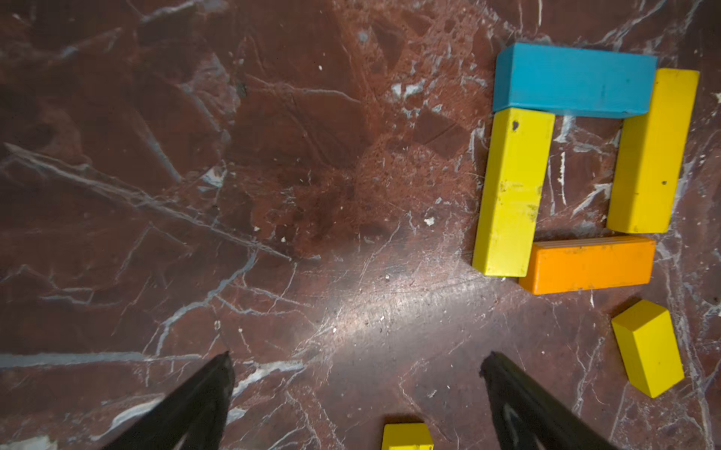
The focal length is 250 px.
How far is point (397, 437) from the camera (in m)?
0.17
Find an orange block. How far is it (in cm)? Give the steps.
Position in the image: (576, 264)
Opposite edges: (585, 239), (589, 289)
Apparent size = sqrt((589 - 585)**2 + (289 - 239)**2) = 50 px
Real size ~ 3.1 cm
Distance = focal length * real size / apparent size = 250 * 3.1 / 50 = 15.5 cm
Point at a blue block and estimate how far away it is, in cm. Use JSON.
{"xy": [567, 81], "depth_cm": 13.7}
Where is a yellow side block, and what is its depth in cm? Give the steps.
Position in the image: (522, 133)
Opposite edges: (483, 188), (540, 197)
Apparent size = sqrt((540 - 483)**2 + (197 - 188)**2) = 58 px
Real size ~ 3.2 cm
Distance = focal length * real size / apparent size = 250 * 3.2 / 58 = 13.8 cm
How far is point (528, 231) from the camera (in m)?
0.15
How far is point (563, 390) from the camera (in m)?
0.19
